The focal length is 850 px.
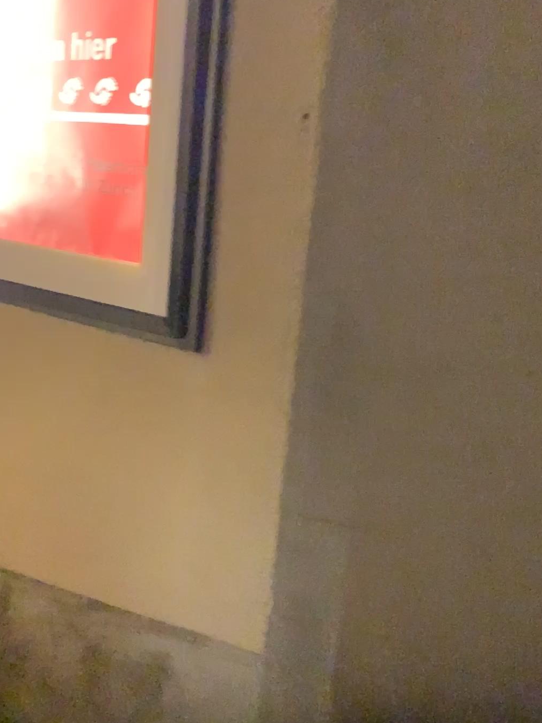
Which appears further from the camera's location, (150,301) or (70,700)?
(70,700)

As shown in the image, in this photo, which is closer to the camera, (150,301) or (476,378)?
(476,378)

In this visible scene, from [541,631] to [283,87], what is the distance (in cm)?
114

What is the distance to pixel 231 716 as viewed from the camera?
1.57 metres

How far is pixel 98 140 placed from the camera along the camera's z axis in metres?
1.80

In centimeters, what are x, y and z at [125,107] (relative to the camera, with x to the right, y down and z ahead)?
(-29, -51, 172)

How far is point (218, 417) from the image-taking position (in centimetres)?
151

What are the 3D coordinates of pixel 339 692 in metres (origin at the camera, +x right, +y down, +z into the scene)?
(0.12, 0.58, 1.48)

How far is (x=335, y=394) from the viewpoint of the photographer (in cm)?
138

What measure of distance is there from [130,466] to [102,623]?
1.24 ft

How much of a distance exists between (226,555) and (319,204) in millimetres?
645

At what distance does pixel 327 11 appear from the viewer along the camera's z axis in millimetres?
1290

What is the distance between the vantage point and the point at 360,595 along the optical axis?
1.44 metres

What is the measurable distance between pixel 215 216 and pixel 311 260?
208 mm

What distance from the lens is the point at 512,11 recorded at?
1.33m

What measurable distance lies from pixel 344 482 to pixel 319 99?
23.9 inches

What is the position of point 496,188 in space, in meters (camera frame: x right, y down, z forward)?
(0.37, -0.28, 1.39)

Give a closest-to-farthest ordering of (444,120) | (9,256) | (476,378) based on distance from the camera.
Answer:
(444,120) → (476,378) → (9,256)

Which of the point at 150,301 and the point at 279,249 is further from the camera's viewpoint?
the point at 150,301

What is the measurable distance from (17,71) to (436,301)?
120 cm

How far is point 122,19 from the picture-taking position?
171cm

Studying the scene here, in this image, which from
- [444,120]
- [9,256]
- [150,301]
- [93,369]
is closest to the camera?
[444,120]

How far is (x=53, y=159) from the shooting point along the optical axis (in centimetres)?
192
